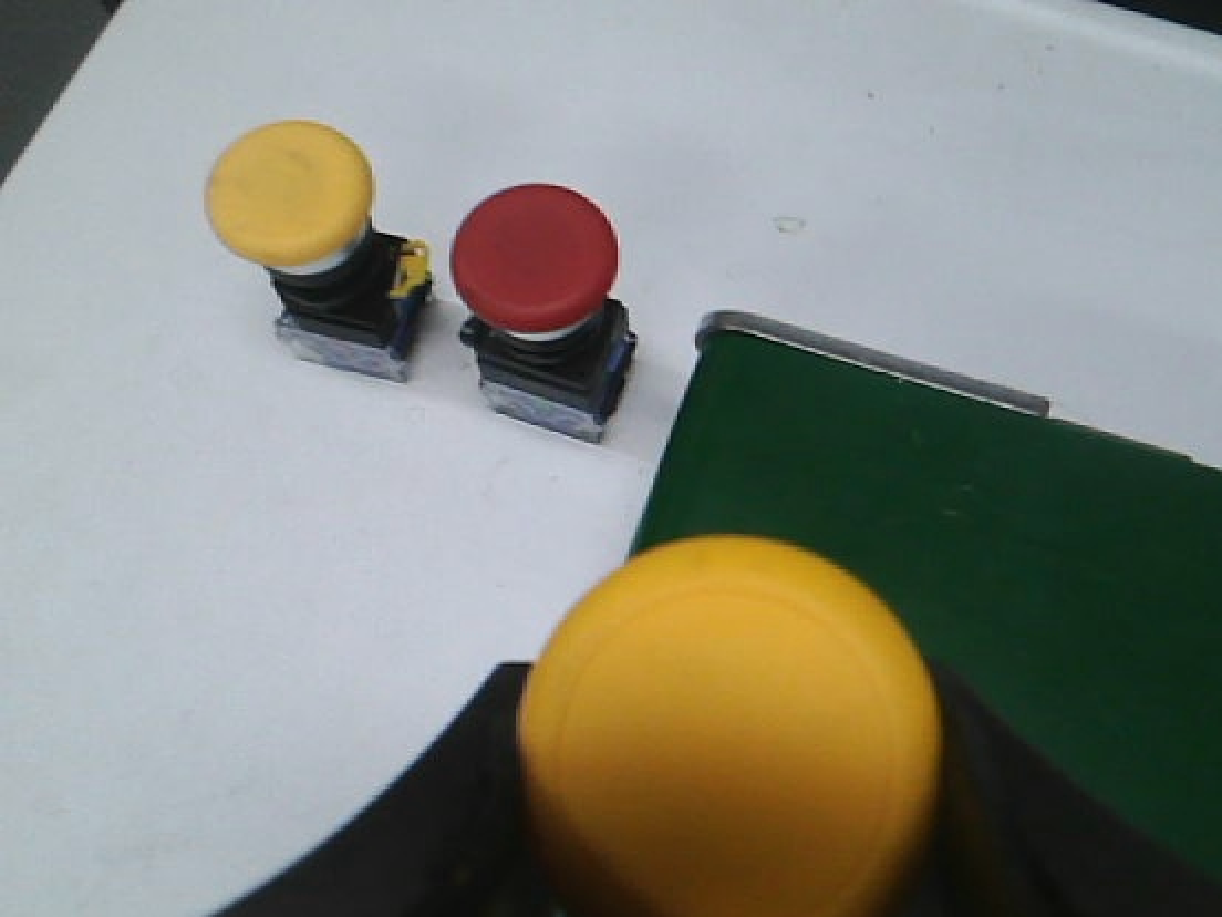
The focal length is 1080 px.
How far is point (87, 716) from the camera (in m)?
0.284
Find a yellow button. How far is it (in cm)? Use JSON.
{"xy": [293, 187], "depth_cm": 25.2}
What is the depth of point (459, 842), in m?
0.081
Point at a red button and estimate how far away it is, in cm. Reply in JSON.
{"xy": [534, 249], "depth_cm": 24.8}
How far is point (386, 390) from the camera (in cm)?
31.7
